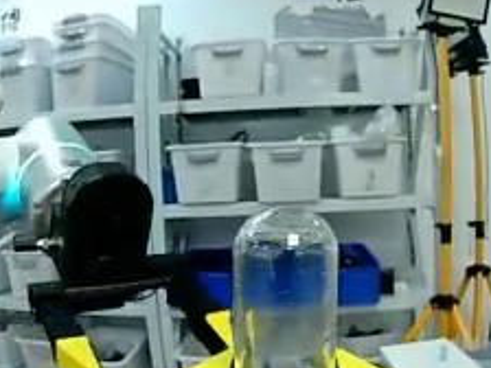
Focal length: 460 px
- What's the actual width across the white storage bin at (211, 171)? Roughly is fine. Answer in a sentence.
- My estimate is 249 millimeters.
